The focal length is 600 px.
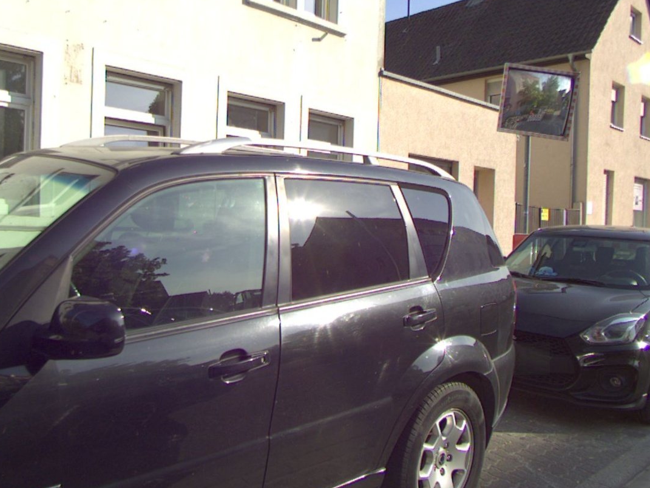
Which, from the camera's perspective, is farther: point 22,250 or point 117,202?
point 117,202

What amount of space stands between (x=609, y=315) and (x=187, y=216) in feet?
13.6

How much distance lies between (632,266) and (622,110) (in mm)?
16369

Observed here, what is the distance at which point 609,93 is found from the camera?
64.9ft

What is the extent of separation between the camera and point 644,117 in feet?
76.8

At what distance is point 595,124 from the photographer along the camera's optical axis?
19.0m

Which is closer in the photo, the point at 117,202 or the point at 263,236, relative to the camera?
the point at 117,202

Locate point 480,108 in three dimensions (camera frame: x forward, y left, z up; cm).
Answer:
(1417, -337, 292)

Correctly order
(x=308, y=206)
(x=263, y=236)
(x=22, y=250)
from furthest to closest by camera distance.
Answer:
(x=308, y=206) > (x=263, y=236) > (x=22, y=250)

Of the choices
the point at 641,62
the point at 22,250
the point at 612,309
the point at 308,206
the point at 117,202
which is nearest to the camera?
the point at 22,250

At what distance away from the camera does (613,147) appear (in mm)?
20210

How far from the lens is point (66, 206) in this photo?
174 centimetres

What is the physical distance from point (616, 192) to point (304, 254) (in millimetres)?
20399

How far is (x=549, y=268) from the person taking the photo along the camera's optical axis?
617 centimetres

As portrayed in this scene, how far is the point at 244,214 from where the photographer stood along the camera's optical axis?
7.40 ft

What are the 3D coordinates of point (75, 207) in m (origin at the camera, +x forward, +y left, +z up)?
(1.75, 0.76, 0.11)

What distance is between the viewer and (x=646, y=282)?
5653mm

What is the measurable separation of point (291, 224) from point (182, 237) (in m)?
0.50

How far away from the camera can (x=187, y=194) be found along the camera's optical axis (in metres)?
2.01

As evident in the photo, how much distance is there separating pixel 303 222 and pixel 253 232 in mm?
199

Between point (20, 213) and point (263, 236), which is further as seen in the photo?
point (263, 236)

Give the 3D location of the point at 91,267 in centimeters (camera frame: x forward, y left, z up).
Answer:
(320, 130, -13)

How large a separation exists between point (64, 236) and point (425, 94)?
1150cm
